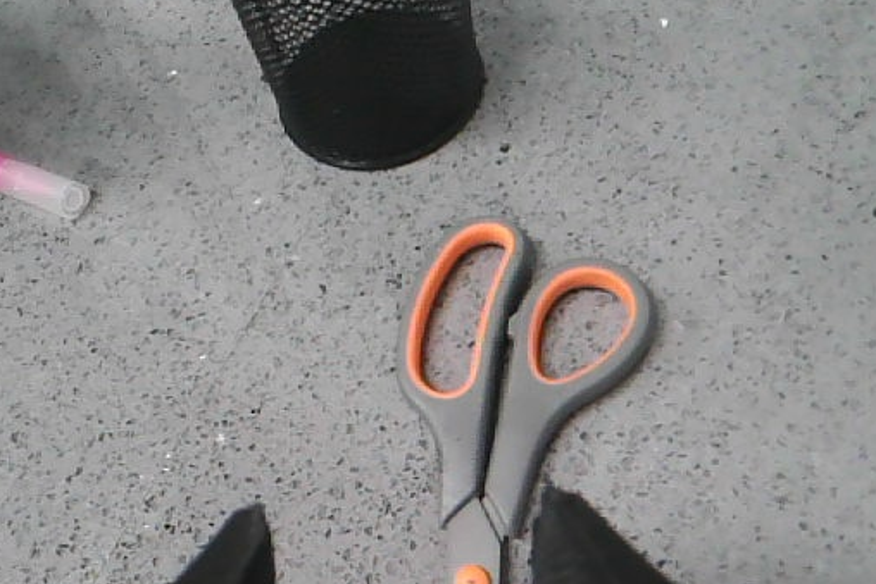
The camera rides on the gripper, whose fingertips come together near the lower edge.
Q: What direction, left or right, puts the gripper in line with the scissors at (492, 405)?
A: Right
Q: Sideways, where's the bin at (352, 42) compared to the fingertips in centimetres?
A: 1.6 cm to the left
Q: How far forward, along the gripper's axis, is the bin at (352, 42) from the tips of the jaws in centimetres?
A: 19.1 cm
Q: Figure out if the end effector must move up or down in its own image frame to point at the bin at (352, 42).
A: Up
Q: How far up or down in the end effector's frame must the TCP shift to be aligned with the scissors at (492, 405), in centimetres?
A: 4.0 cm down
